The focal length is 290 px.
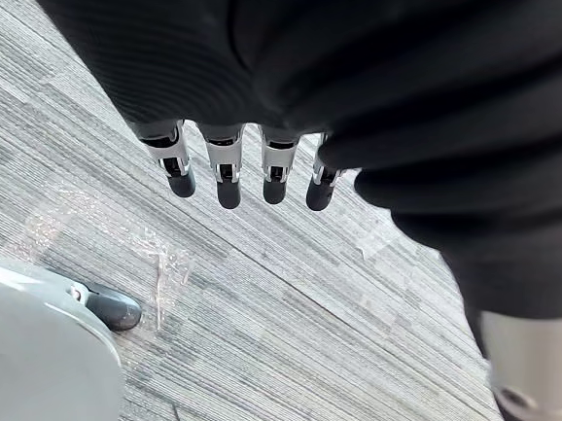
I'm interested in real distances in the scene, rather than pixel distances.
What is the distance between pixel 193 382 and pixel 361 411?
402 millimetres

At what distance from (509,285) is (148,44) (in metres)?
0.105

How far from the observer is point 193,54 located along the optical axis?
0.070 m

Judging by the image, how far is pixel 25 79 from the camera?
0.537 metres

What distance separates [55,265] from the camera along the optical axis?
0.511m

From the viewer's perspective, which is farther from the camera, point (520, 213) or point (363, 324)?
point (363, 324)

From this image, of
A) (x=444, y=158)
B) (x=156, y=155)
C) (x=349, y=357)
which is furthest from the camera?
(x=349, y=357)

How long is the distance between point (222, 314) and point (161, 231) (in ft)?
0.677

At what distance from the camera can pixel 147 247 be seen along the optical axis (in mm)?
565

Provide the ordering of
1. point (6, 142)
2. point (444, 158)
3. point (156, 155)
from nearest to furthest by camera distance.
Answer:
point (444, 158) < point (156, 155) < point (6, 142)

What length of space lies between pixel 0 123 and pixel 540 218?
0.718m

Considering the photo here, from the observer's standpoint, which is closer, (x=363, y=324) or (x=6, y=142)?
(x=6, y=142)

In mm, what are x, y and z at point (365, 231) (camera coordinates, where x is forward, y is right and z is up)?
(750, 214, -56)

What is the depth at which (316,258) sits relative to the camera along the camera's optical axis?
0.688 metres

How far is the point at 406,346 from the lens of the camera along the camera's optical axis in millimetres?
749

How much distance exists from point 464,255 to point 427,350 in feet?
2.822

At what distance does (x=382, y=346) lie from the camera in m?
0.721

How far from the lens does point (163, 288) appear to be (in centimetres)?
56.3

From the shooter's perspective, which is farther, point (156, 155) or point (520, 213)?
point (156, 155)

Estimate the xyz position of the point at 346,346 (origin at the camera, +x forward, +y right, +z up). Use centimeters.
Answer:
(68.4, 15.5, -32.3)

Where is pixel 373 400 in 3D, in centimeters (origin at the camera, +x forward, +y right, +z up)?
(68.9, 22.2, -45.6)

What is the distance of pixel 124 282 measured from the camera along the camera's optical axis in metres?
0.543

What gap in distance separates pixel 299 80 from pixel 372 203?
40 mm
